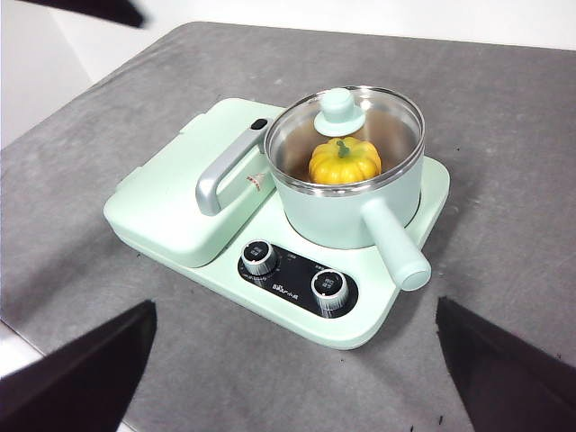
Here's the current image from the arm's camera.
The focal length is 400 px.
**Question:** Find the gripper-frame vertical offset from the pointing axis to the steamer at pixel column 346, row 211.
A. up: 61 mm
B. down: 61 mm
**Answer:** B

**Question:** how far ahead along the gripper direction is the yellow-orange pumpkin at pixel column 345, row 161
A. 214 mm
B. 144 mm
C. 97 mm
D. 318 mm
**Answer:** D

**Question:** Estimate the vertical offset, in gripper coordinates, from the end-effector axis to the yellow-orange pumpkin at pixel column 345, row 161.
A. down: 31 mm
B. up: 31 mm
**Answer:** A

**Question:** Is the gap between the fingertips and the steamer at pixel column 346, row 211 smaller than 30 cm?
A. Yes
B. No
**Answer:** A

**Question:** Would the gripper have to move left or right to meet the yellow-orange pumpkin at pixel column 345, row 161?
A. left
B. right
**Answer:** B

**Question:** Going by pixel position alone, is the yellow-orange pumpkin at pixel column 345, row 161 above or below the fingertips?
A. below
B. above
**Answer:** B

